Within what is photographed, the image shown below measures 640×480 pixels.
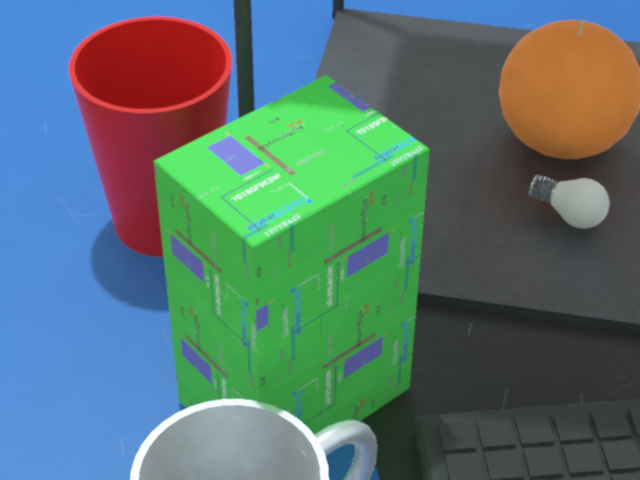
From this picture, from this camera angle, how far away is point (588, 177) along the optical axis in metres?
0.789

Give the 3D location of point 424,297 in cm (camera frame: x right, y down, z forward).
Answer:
(5.7, 3.1, 72.1)

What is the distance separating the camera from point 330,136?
573 mm

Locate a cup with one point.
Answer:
(141,137)

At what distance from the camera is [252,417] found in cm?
56.4

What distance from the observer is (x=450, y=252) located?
74.2cm

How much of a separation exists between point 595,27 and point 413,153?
255 mm

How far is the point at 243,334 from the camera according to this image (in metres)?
0.569

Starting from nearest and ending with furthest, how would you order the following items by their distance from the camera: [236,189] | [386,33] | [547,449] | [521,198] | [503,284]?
[236,189]
[547,449]
[503,284]
[521,198]
[386,33]

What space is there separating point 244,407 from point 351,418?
10.7cm

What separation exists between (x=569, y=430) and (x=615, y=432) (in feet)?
0.072

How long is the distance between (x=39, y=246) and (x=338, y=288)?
0.242 metres

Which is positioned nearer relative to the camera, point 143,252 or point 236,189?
point 236,189

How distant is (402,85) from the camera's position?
0.854m

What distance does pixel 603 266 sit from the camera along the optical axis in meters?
0.735

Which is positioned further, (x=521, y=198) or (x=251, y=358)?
(x=521, y=198)

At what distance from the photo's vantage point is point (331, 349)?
1.987ft

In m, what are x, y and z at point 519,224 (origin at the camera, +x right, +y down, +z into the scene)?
(0.115, -0.009, 0.759)
